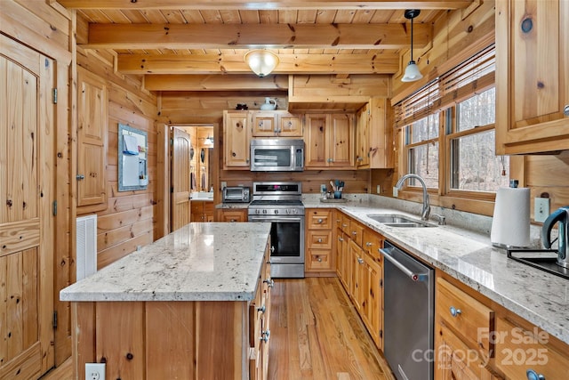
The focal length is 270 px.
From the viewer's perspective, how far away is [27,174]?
1.73 m

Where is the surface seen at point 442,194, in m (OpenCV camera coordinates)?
(1.28, 0.04, 2.21)

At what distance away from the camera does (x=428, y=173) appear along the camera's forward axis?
2594 mm

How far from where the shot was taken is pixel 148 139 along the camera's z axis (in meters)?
3.77

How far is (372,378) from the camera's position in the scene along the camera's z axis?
1.73 metres

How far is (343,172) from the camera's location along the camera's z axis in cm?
408

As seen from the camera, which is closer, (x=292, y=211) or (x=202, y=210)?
(x=292, y=211)

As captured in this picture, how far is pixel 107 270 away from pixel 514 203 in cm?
174

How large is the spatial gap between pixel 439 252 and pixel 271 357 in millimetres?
1387

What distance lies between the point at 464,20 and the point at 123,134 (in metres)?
3.38

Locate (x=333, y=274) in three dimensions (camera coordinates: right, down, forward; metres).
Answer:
(0.63, 1.08, 3.48)

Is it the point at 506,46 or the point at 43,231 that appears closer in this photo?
the point at 506,46

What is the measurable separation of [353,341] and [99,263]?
8.04 feet

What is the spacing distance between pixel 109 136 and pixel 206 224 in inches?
67.7

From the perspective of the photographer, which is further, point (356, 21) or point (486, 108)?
point (356, 21)

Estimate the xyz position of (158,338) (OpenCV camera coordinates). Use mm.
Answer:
(-392, 462, 847)

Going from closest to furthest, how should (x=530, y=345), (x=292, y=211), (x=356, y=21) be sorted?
(x=530, y=345)
(x=356, y=21)
(x=292, y=211)

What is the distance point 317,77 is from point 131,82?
2.29m

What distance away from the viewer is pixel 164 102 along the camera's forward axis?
13.4 ft

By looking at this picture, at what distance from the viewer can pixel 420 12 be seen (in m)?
2.25

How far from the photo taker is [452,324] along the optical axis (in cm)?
108

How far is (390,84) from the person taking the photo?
332 cm

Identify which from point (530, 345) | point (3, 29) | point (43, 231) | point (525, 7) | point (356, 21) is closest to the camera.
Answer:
point (530, 345)
